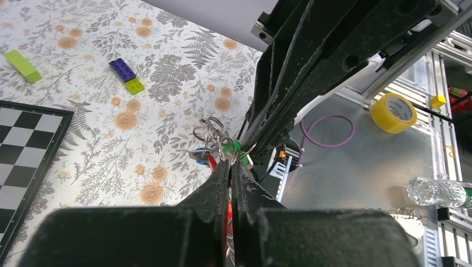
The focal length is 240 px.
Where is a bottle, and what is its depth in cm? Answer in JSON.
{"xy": [439, 192], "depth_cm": 52.3}
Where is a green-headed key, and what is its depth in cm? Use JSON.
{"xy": [237, 149], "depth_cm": 16.0}
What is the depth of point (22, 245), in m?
0.374
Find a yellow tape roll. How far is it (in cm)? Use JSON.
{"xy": [393, 112], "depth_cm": 64.3}
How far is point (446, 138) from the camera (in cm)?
69.2
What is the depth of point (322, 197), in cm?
52.2
